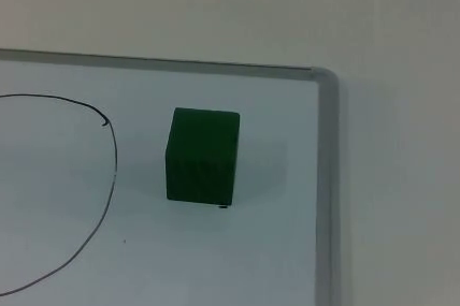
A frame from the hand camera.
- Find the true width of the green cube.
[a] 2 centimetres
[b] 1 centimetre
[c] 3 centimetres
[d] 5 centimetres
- d
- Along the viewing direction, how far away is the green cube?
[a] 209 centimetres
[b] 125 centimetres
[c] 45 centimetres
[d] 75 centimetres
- c
